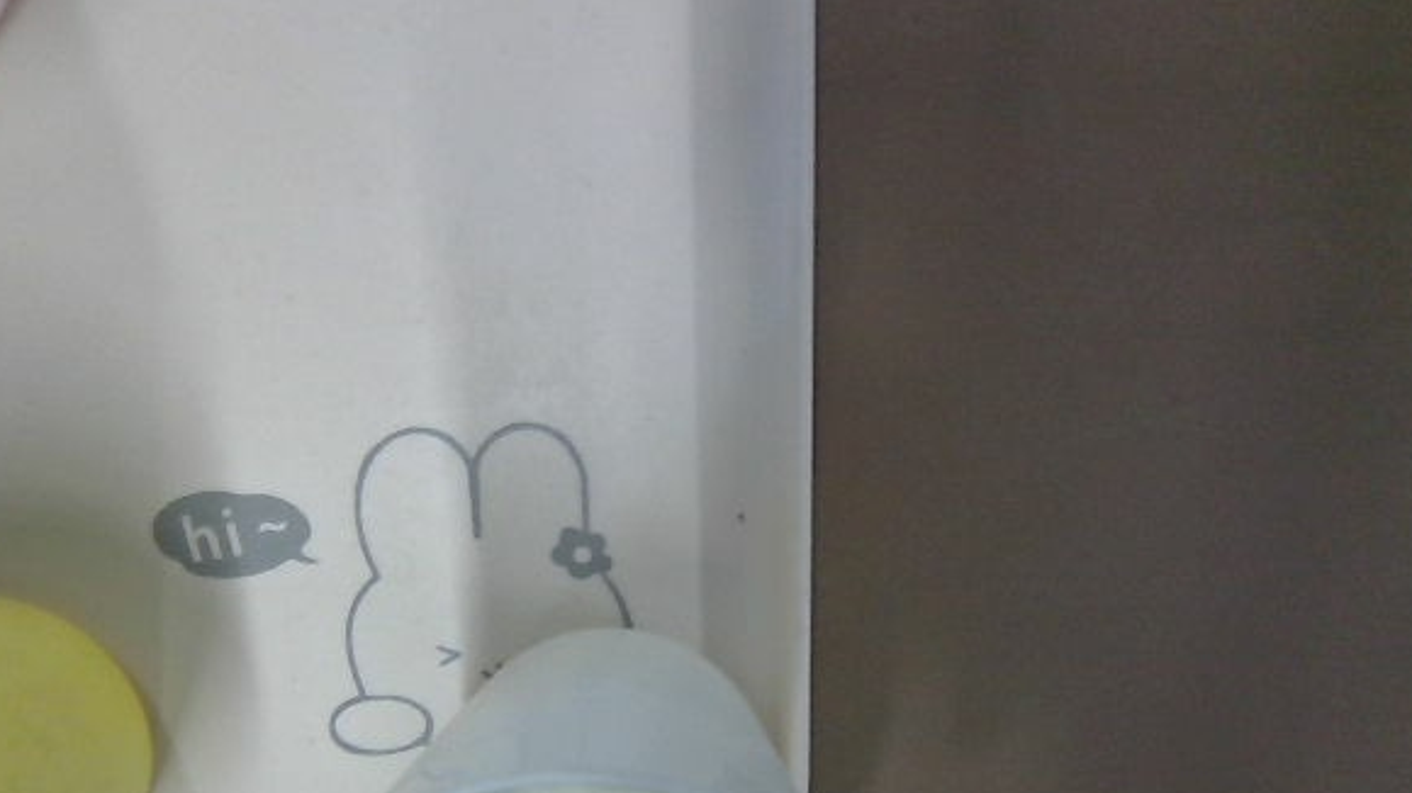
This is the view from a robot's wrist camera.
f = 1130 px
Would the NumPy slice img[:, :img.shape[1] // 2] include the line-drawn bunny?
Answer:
yes
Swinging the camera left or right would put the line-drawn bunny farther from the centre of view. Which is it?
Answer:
right
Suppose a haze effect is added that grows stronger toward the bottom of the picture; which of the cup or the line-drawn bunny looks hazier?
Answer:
the cup
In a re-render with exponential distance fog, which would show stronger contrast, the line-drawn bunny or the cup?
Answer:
the cup
